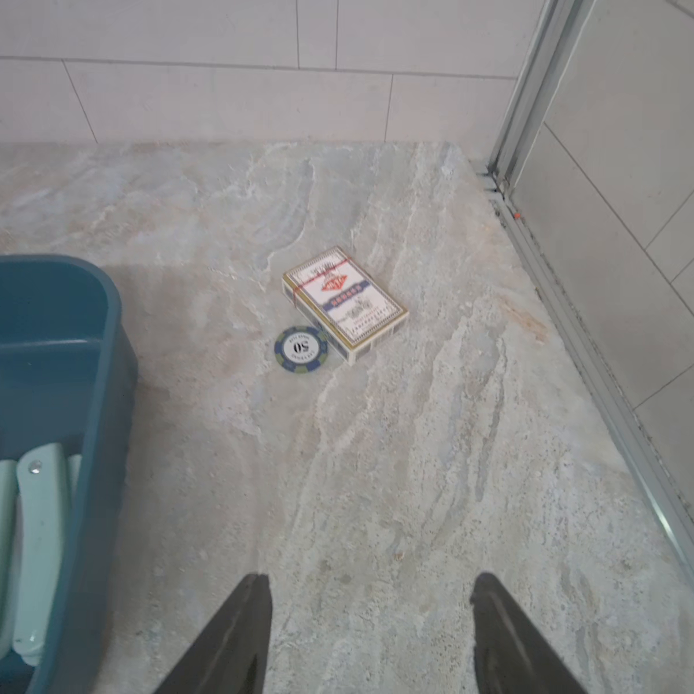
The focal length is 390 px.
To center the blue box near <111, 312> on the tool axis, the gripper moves 6 inches to the left and 1 inch up.
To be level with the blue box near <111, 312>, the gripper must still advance 6 inches.
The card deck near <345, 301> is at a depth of 12 inches.
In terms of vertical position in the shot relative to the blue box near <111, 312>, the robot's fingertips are further down.
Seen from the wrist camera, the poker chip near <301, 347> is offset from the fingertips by 2 inches to the left.
